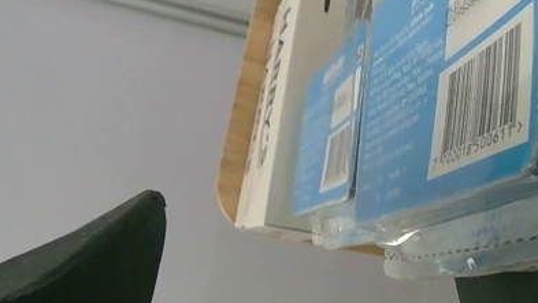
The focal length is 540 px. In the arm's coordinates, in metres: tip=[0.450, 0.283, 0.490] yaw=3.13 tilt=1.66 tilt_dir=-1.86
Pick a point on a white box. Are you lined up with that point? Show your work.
White box: pixel (308, 25)
Spot straight below the gripper: (346, 210)
Offset right in the image ≈ -0.018 m
Offset up in the image ≈ 0.166 m
Image right, in the arm's axes = (cos(yaw), sin(yaw)) = (cos(3.13), sin(3.13)) = (-1.000, 0.012)
Image up, in the arm's axes = (-sin(yaw), cos(yaw)) = (-0.012, -1.000)
Move = offset right · image right + offset up · image up = -0.018 · (-1.000, 0.012) + 0.166 · (-0.012, -1.000) = (0.016, -0.166) m
Goal = tip + move = (0.450, 0.283) + (0.016, -0.166) = (0.466, 0.117) m
Length of the move = √(0.016² + (-0.166)²) = 0.167 m
Lined up (within 0.02 m)? 0.167 ≥ 0.02, so no
